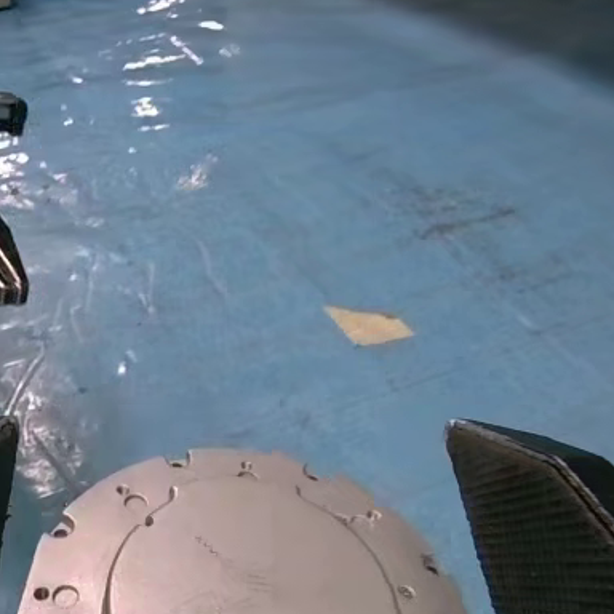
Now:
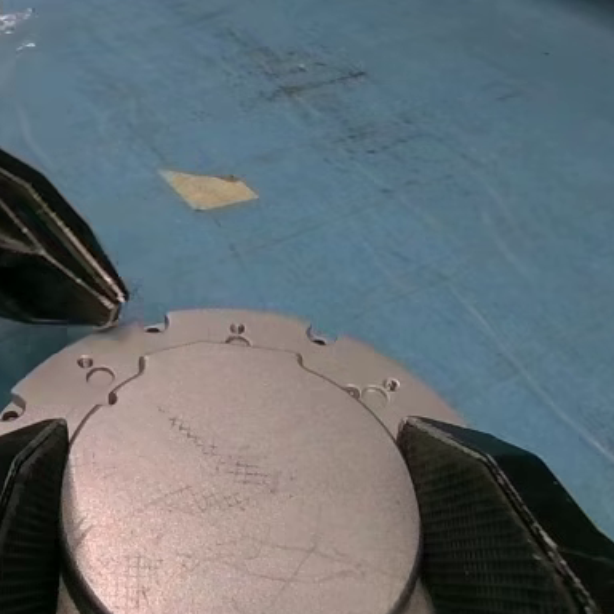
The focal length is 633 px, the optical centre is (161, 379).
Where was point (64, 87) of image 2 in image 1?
[239, 226]
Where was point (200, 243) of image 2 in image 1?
[362, 377]
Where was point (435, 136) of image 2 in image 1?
[585, 276]
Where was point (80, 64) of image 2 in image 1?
[251, 204]
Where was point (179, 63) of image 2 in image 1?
[339, 202]
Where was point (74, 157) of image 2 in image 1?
[250, 292]
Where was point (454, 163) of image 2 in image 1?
[605, 305]
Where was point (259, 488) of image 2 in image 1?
moved
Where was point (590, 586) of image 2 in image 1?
on the gripper
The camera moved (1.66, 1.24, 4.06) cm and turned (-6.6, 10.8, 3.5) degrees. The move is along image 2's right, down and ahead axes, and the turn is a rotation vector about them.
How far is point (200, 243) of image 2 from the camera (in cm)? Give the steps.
Match in image 1: (362, 377)
Lens distortion: small
Corrected for the turn = (362, 377) rotated by (6.6, -10.8, -3.5) degrees = (235, 297)
Parallax in y = 297 - 243 = 54 px
Pixels from centre = 297 - 379 = -82 px
Depth = (focal length * move down - pixels from centre * move ahead) / parallax = (633 * 1.24 - (-82) * 4.06) / 54 = (784.92 - (-332.92)) / 54 = 1117.84 / 54 = 20.7 cm
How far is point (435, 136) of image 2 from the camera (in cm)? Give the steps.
Match in image 1: (585, 276)
Lens distortion: too large to triangulate
Estimated depth: about 26.6 cm
